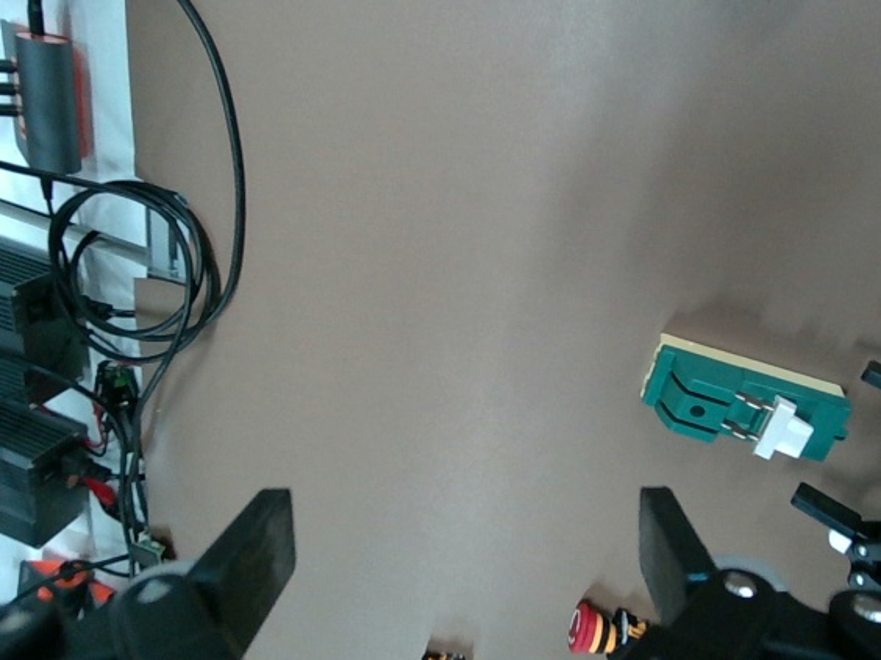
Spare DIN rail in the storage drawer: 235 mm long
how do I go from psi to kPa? Multiply the psi value by about 6.895 to get kPa.
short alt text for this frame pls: Robot workbench with parts and cabling
How far across, left or right, is the red-capped button located at 602,629 from the jaws? Right by 0.095 m
How far should you strafe to line up with the point located at 734,397? Right by 0.150 m
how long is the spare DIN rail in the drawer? 235 mm
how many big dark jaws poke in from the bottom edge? There are two.
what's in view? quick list A coiled black cable, black boxes and wiring, a grey cylinder, a green plastic module with a white tab, a red-capped part and black gripper jaws.
Along the direction of approach, how far does the point located at 734,397 lie ahead of the tips? 0.192 m
Vertical misalignment, gripper frame, to the red-capped button located at 602,629: how much and which way? Down by 0.260 m
